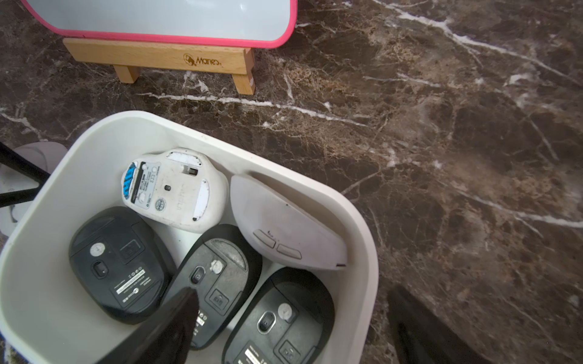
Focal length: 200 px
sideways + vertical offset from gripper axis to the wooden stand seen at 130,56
6.3 inches to the left, 4.0 inches up
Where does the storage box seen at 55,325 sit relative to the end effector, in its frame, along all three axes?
5.9 inches to the left, 1.8 inches down, 0.6 inches forward
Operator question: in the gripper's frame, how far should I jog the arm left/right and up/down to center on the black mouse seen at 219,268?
2.2 inches to the left, 1.6 inches down
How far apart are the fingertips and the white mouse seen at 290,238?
roughly 1.7 inches
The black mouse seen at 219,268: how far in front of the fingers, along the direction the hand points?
roughly 2.1 inches
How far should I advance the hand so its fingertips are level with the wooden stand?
roughly 6.7 inches
